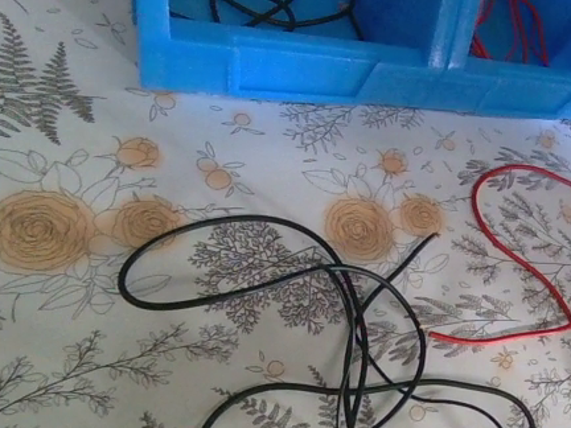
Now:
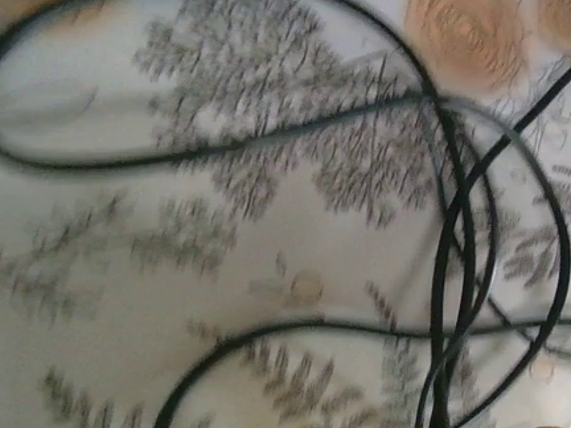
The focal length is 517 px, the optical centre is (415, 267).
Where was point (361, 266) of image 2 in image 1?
[305, 355]
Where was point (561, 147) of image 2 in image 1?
[419, 286]
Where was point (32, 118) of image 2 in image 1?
[142, 290]
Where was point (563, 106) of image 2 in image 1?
[419, 264]
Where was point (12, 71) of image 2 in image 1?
[134, 270]
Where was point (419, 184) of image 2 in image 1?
[336, 311]
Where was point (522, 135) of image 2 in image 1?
[393, 281]
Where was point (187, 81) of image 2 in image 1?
[214, 267]
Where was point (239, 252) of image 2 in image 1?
[240, 350]
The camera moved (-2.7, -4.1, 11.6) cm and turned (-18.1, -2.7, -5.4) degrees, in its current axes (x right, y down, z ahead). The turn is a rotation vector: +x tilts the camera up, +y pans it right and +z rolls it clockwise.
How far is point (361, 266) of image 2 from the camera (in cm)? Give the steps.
Match in image 1: (305, 355)
Lens distortion: small
Corrected for the turn = (305, 355) rotated by (18.1, 2.7, 5.4) degrees = (330, 181)
Parallax in y = 181 − 266 = -85 px
Pixels from centre = 181 − 267 = -86 px
Depth = (focal length × move down − pixels from centre × move ahead) / parallax = (517 × (-4.1) − (-86) × 11.6) / (-85) = (-2119.7 − (-997.6)) / (-85) = -1122.1 / (-85) = 13.2 cm
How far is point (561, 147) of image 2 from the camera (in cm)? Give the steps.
Match in image 1: (419, 286)
Lens distortion: small
Corrected for the turn = (419, 286) rotated by (18.1, 2.7, 5.4) degrees = (450, 120)
Parallax in x = 450 − 561 = -111 px
Pixels from centre = 450 − 415 = 35 px
Depth = (focal length × move right − pixels from centre × move ahead) / parallax = (517 × (-2.7) − 35 × 11.6) / (-111) = (-1395.9 − 406) / (-111) = -1801.9 / (-111) = 16.2 cm
